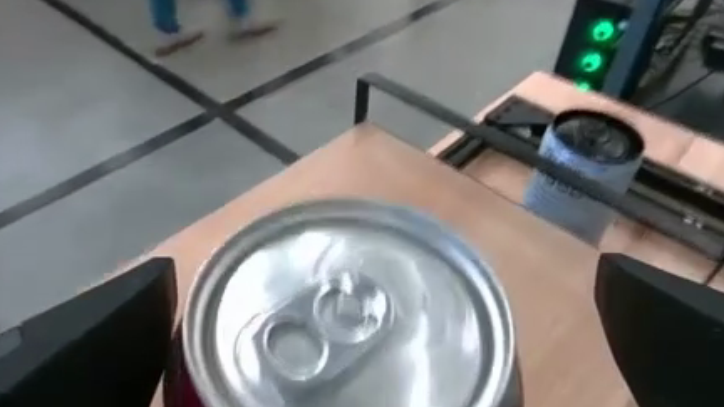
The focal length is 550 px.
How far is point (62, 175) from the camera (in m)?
1.821
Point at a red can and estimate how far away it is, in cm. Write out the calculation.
Pixel: (349, 337)
Edges: (173, 343), (513, 343)
Size in the image = 513 - 173 = 340 px
Physical size ≈ 5.8 cm
Distance = focal length · physical size / size in the image = 550 · 5.8 / 340 = 9.4 cm
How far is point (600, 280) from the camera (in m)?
0.105
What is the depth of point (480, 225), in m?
0.277
